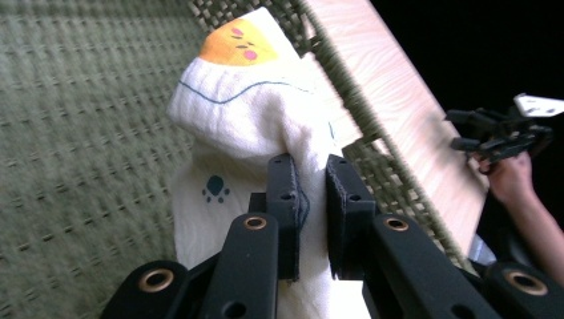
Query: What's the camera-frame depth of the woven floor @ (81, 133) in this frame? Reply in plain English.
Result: Depth: 20.3cm.
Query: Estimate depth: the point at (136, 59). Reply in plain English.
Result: Roughly 25.0cm.
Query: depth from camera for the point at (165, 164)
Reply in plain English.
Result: Roughly 22.8cm from the viewpoint.
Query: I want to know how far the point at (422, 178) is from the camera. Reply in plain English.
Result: Close to 46.8cm.
